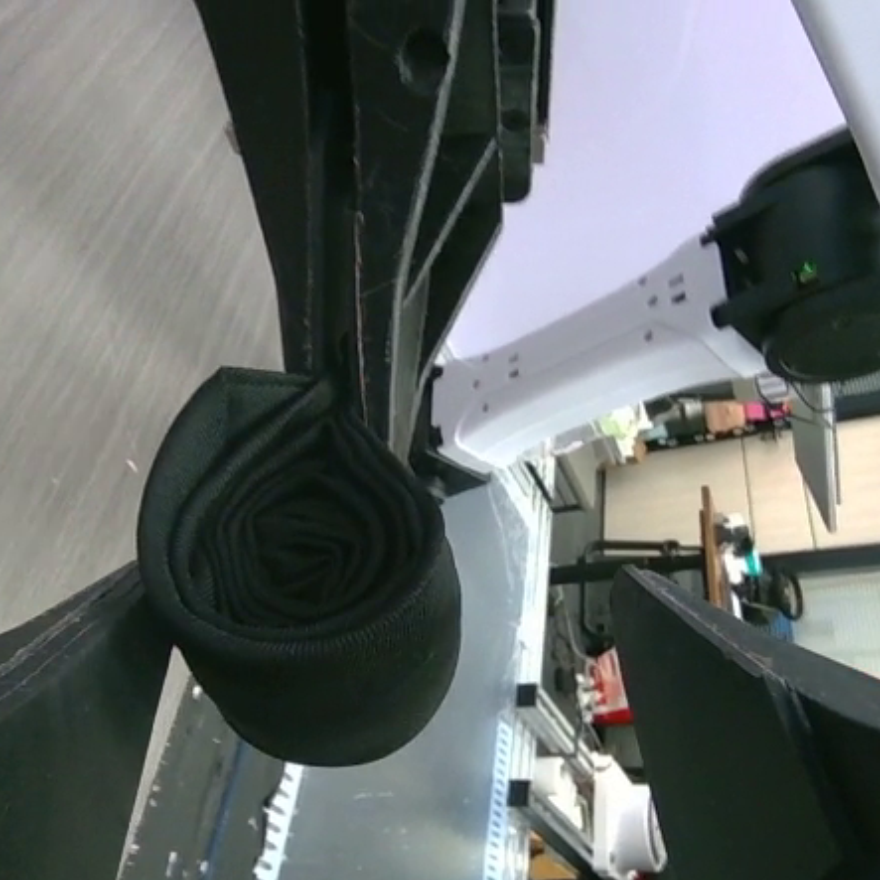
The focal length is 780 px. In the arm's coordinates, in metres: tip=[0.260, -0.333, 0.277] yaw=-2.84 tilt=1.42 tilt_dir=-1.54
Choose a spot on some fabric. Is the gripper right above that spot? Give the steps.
Fabric: at (298, 567)
Where the gripper would land: left of the image
Gap right in the image ≈ -0.021 m (measured parallel to the ground, though from here the point appears right of the landing spot)
Gap up in the image ≈ -0.003 m
Image right, in the arm's axes = (cos(yaw), sin(yaw)) = (cos(-2.84), sin(-2.84)) = (-0.955, -0.297)
Image up, in the arm's axes = (-sin(yaw), cos(yaw)) = (0.297, -0.955)
Move = gap right × image right + gap up × image up = -0.021 × (-0.955, -0.297) + (-0.003) × (0.297, -0.955) = (0.019, 0.009) m
Goal = tip + move = (0.260, -0.333) + (0.019, 0.009) = (0.279, -0.324) m
Distance to move = √(0.019² + 0.009²) = 0.021 m
Lined up (within 0.02 m)? 0.021 ≥ 0.02, so no
